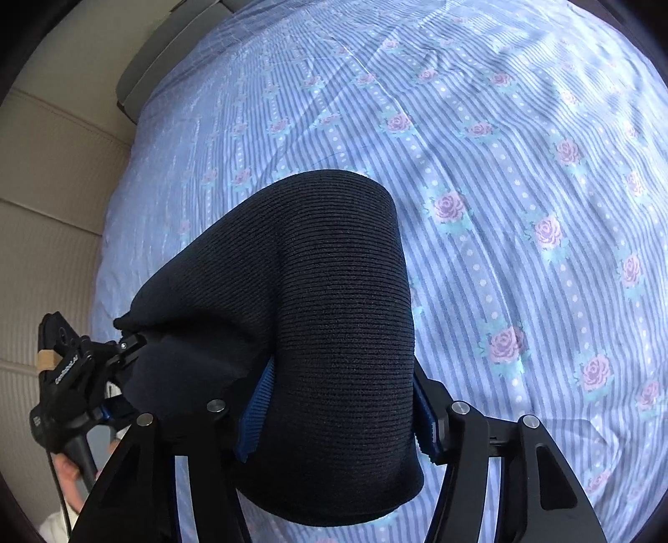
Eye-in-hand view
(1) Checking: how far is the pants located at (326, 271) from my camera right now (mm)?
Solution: 91 millimeters.
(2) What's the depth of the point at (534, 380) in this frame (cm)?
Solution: 10.1 centimeters.
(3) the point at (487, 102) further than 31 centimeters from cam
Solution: No.
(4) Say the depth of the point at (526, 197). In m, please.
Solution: 0.115 meters.
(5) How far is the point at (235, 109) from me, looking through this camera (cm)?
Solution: 27.5 centimeters.
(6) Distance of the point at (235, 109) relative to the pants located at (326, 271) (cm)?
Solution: 33.6 centimeters.
